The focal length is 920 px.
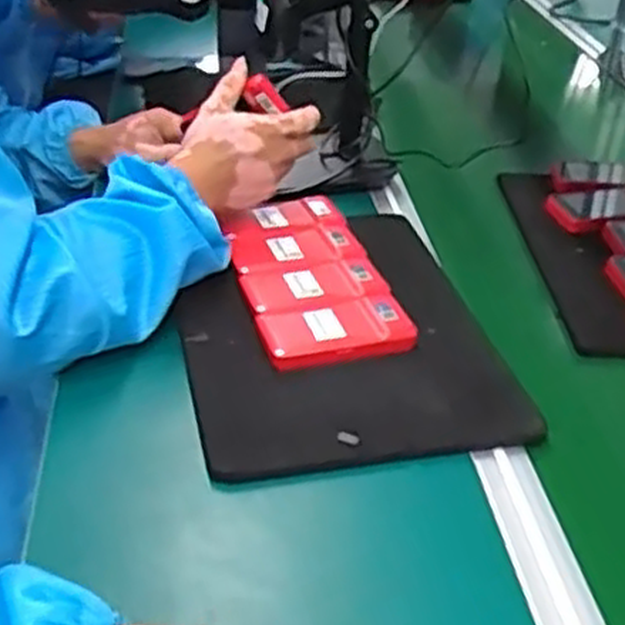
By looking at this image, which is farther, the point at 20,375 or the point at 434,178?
the point at 434,178

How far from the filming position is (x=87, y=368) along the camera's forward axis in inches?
28.42

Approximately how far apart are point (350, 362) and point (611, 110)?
0.93 metres

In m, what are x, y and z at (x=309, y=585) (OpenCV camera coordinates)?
(-0.002, 0.175, 0.594)

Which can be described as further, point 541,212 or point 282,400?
point 541,212

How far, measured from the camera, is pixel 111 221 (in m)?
0.73

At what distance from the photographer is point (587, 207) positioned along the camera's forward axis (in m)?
0.97

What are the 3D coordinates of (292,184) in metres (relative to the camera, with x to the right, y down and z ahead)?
(-0.022, -0.139, 0.990)

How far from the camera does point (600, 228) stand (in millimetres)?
943

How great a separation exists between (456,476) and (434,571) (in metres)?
0.07

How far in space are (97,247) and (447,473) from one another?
32.1 centimetres

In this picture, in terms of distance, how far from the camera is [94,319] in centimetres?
69.4

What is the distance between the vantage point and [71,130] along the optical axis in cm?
100.5

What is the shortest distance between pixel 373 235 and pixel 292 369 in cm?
23.2

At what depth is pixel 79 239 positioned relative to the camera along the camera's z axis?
0.73m

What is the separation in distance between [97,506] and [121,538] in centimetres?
3.0

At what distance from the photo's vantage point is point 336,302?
0.78 meters

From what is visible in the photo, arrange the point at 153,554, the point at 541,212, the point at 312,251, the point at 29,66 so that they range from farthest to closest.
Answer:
the point at 29,66, the point at 541,212, the point at 312,251, the point at 153,554

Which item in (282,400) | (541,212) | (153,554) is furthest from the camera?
(541,212)

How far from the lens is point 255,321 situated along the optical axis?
0.75 metres

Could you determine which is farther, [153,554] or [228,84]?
[228,84]

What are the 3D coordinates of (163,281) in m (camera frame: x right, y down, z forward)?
(-0.120, -0.025, 0.738)

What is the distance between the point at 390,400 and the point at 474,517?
0.333ft
